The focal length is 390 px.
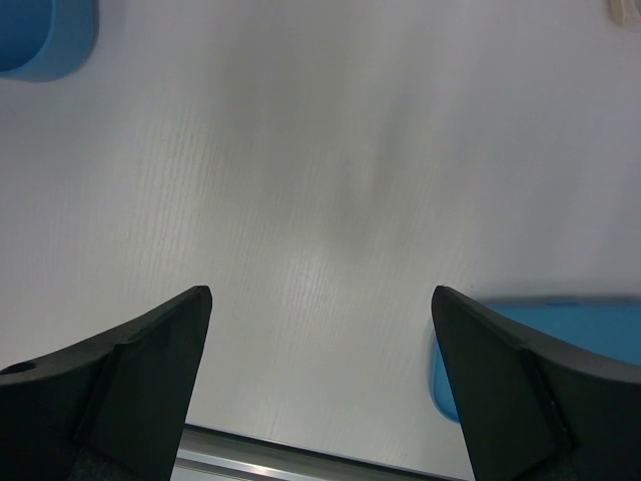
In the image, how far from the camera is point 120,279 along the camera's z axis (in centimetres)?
28.0

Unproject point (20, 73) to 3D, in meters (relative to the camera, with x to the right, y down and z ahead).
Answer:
(-0.163, -0.092, 0.208)

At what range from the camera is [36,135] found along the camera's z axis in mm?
252

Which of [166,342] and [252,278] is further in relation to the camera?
[252,278]

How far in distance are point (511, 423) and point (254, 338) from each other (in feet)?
0.75

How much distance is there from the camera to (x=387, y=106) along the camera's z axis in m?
0.25

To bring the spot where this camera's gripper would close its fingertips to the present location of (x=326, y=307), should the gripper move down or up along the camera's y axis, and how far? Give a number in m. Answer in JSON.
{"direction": "down", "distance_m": 0.026}

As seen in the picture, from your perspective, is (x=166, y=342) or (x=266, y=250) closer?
(x=166, y=342)

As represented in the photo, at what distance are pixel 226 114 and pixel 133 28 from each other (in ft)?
0.24

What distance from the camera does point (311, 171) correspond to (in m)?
0.26

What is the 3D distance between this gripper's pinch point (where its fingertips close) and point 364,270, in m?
0.13

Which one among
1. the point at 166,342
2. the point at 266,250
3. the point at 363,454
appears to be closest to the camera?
the point at 166,342

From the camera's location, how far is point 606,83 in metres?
0.25

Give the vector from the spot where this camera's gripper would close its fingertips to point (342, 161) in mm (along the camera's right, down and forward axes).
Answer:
(13, -74, 110)

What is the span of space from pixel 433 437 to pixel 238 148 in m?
0.27

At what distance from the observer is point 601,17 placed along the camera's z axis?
0.24m

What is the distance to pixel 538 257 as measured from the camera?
279 millimetres

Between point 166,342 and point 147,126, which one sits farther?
point 147,126

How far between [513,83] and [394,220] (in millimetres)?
115

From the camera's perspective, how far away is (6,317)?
0.29m

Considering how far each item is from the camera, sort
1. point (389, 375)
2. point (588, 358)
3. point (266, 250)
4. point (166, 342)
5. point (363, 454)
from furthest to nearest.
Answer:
point (363, 454) → point (389, 375) → point (266, 250) → point (166, 342) → point (588, 358)

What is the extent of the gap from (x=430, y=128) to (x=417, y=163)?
24 millimetres

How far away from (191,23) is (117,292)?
188 mm

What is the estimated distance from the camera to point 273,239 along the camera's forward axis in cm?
27.3

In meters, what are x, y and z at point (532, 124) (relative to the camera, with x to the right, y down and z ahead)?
(0.136, -0.078, 0.254)

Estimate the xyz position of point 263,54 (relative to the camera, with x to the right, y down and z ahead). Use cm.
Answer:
(-3.7, -11.7, 24.0)

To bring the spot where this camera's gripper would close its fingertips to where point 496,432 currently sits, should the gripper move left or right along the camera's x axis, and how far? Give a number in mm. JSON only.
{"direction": "right", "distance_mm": 44}
